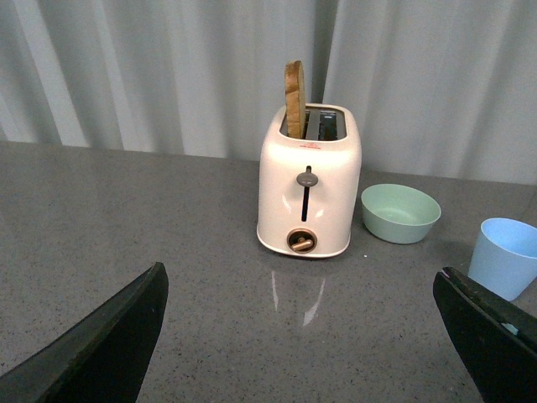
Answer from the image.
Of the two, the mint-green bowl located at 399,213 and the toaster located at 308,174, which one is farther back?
the mint-green bowl

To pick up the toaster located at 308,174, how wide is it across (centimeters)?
around 12.0 cm

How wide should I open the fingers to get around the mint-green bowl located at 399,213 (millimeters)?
around 110 mm

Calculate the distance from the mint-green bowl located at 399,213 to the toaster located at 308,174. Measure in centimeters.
around 27.0 cm

